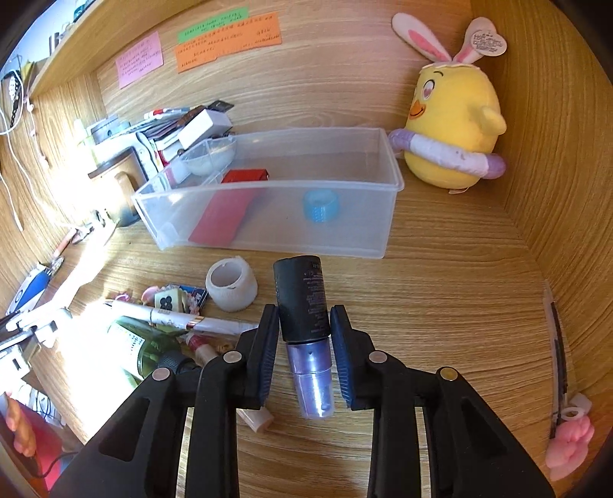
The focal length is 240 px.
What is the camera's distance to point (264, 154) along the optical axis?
30.9cm

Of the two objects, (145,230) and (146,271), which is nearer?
(146,271)

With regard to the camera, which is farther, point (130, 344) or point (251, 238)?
point (251, 238)

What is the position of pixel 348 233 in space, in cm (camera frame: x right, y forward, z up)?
(3.7, 18.6, 1.7)

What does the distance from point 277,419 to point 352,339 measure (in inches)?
3.19

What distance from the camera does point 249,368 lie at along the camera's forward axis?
0.071 m

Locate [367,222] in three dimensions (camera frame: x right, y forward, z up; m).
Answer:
(0.050, 0.174, 0.024)

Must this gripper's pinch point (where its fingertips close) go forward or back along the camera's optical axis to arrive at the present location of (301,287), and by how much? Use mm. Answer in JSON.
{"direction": "back", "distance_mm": 26}

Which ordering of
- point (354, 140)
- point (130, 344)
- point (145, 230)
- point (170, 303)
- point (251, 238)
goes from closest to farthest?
point (130, 344), point (170, 303), point (251, 238), point (354, 140), point (145, 230)

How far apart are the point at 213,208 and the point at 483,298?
0.244 metres

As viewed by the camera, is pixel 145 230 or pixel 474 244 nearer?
pixel 474 244

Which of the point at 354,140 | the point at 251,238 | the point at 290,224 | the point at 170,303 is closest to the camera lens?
the point at 170,303

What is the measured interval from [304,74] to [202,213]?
11.37 inches

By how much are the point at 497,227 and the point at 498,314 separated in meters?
0.129

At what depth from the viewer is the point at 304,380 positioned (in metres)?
0.102

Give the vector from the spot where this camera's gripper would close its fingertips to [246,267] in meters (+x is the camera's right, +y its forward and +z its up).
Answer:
(-0.044, 0.050, 0.026)

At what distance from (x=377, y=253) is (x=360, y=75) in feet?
0.972

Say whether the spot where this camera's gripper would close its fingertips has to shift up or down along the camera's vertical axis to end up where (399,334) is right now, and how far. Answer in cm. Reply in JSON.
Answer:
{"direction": "down", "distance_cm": 1.9}

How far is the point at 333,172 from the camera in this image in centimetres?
30.8

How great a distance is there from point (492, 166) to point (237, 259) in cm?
26.9

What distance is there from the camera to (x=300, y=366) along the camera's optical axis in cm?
10.2

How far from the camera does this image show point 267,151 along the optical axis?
30.4 cm

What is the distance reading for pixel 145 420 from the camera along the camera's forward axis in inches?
1.69

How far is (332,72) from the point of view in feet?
0.960

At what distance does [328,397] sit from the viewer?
0.343ft

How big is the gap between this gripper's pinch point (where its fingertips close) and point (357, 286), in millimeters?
70

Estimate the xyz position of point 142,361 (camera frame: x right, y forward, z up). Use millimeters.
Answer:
(-98, 110, -66)
